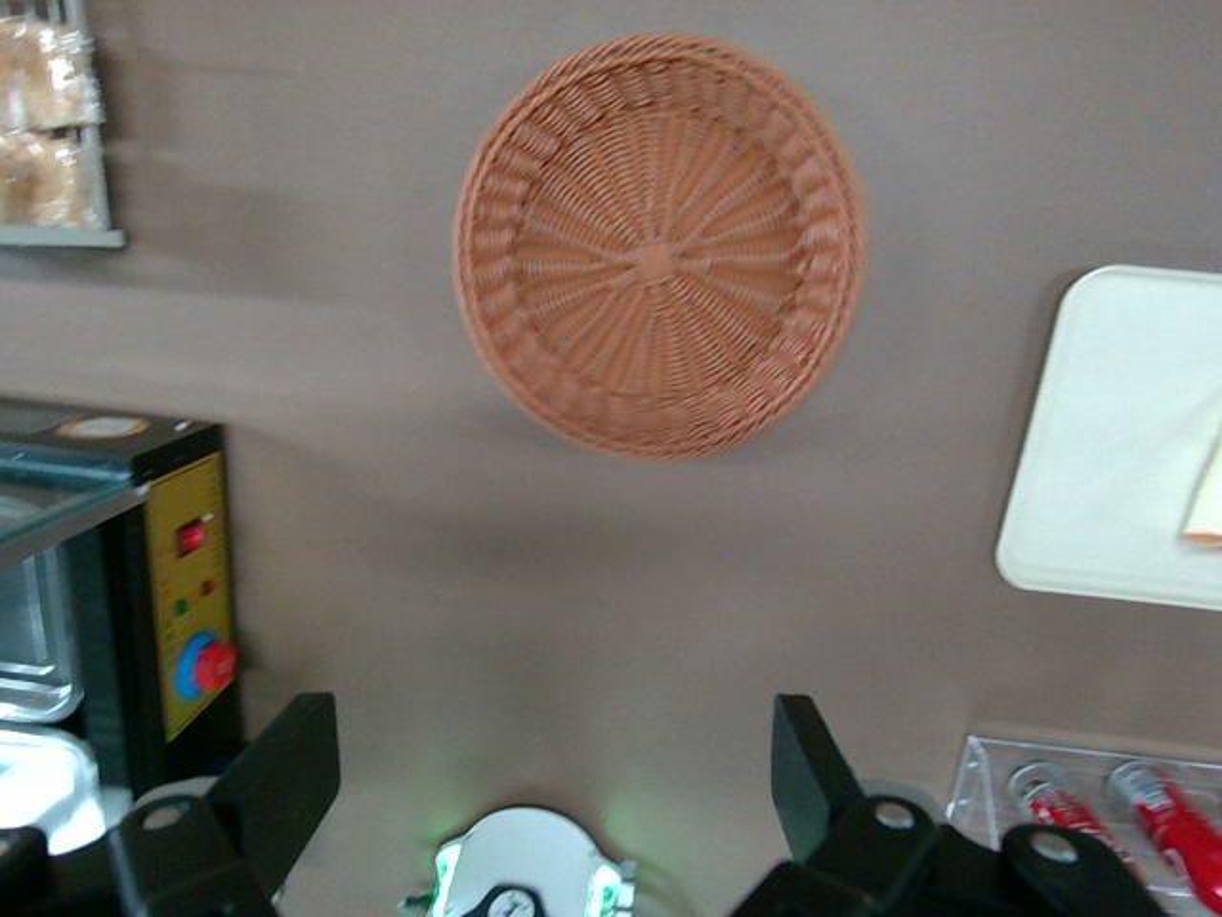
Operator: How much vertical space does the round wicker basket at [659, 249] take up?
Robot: 5.4 cm
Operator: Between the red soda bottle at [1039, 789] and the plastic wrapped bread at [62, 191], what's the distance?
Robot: 94.8 cm
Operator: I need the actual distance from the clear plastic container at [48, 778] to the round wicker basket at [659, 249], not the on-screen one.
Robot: 65.6 cm
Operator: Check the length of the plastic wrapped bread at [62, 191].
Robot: 6.2 cm
